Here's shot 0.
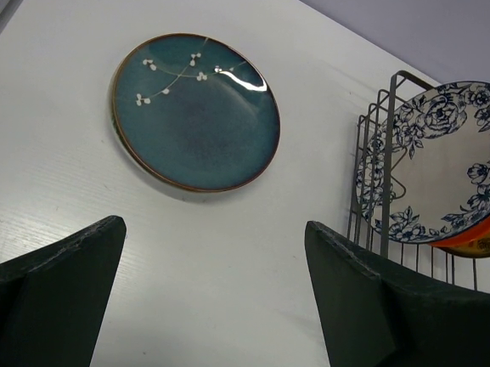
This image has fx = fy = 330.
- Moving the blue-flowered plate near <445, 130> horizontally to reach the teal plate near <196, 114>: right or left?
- left
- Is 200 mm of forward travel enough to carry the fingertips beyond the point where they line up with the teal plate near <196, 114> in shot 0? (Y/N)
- N
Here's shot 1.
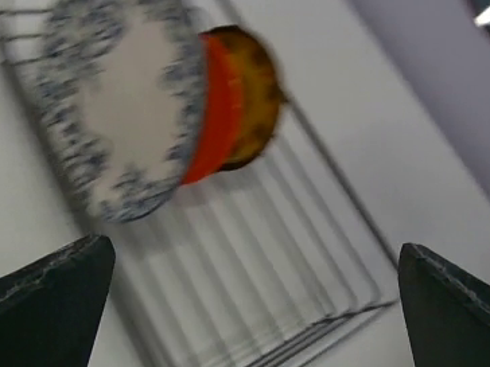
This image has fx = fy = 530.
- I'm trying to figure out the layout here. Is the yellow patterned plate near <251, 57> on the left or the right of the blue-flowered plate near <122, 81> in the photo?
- right
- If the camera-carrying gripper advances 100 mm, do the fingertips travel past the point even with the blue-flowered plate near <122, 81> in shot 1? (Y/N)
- N
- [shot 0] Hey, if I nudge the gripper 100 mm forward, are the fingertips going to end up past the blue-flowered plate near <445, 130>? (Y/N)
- N
